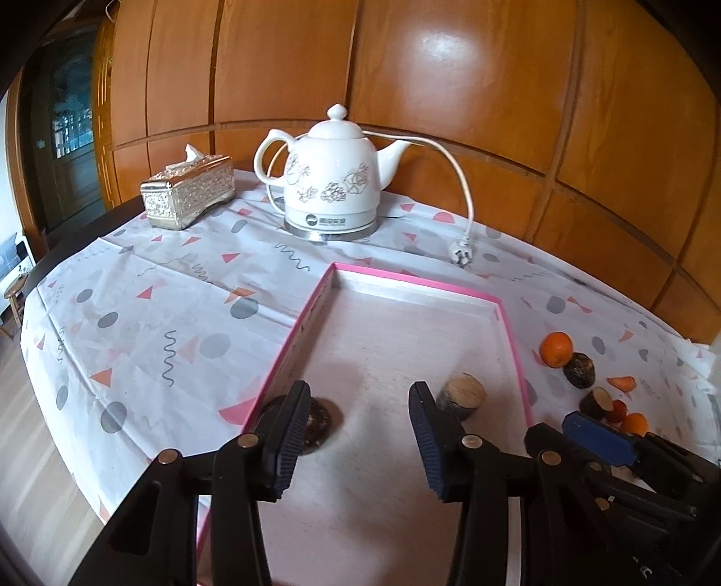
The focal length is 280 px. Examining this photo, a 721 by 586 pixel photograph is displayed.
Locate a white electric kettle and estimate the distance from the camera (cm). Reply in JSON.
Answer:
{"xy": [336, 180], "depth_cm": 32.9}

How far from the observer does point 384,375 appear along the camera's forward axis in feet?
0.715

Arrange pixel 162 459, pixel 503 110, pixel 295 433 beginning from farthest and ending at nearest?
1. pixel 503 110
2. pixel 295 433
3. pixel 162 459

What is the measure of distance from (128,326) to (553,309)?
0.530 metres

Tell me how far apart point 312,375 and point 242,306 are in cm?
11.3

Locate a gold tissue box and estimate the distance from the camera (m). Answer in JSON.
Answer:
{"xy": [189, 192], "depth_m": 0.379}

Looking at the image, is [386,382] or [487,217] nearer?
[386,382]

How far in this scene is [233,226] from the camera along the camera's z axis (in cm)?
39.9

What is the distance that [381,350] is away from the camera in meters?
0.237

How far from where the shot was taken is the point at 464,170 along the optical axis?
1.332ft

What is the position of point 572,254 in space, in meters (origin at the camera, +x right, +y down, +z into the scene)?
(0.408, -0.115, 0.402)

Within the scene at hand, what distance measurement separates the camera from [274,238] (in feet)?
1.204

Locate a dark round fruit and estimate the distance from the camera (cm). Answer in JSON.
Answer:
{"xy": [321, 420], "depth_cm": 16.0}

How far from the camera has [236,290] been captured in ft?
0.930

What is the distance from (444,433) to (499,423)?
0.484ft

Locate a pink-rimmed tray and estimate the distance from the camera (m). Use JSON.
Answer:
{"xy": [408, 280], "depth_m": 0.281}

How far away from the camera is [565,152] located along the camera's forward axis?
0.305 m

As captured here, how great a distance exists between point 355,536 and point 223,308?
9.31 inches

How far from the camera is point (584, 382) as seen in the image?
220mm

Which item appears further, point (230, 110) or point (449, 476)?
point (230, 110)

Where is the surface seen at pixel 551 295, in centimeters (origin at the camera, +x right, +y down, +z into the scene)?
(27.1, -2.7, 31.7)
